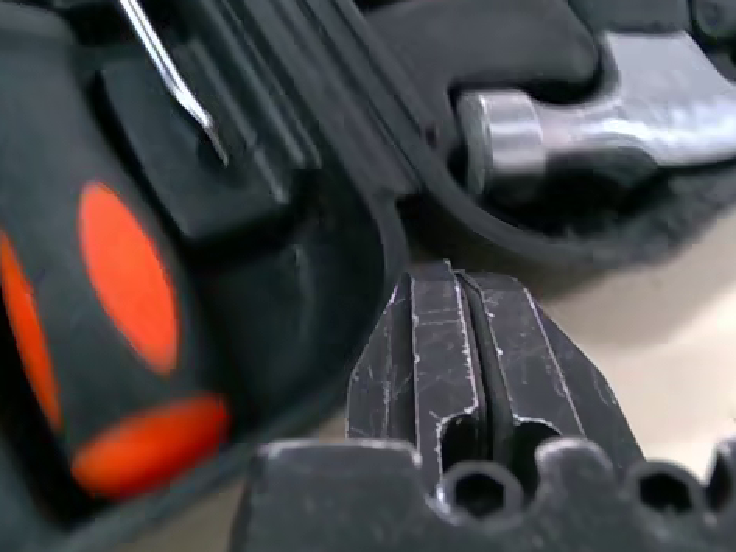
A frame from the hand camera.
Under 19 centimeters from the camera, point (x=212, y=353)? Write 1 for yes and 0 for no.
1
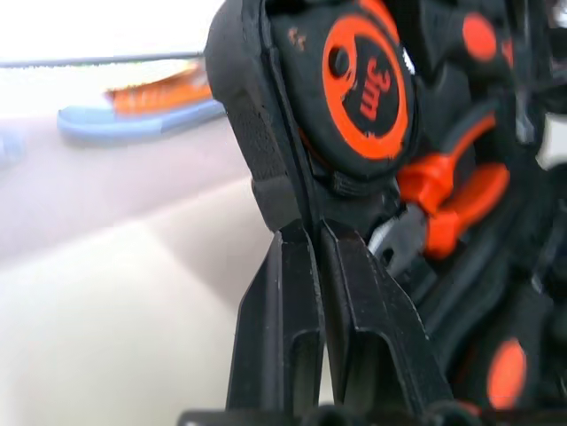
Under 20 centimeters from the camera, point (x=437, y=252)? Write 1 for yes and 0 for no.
1
